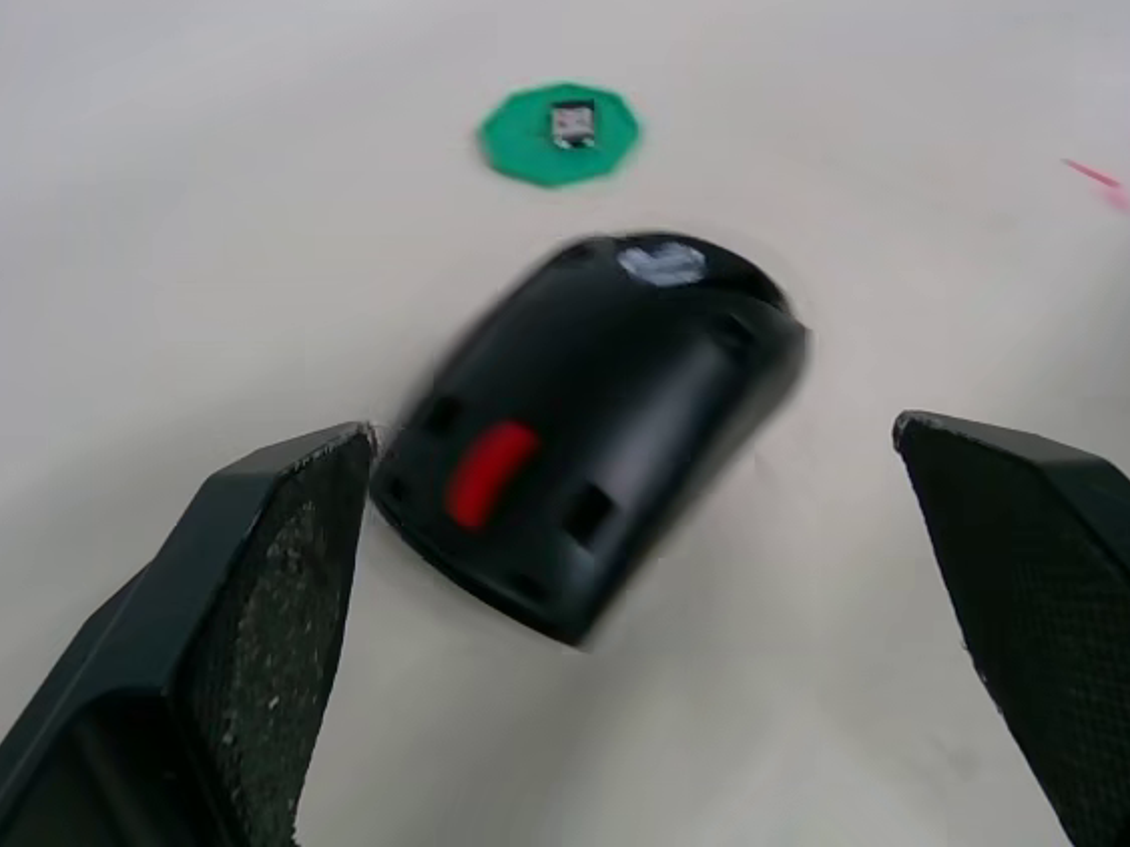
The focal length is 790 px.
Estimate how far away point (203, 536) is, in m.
0.066
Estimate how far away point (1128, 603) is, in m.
0.062
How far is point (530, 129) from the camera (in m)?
0.250
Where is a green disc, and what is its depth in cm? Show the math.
Position in the image: (536, 143)
Edge pixels: (485, 151), (634, 119)
Apparent span = sqrt((634 - 485)^2 + (151 - 119)^2) = 152 px
Physical span: about 4.8 cm
Distance = focal length * physical span / apparent span = 790 * 4.8 / 152 = 24.9 cm
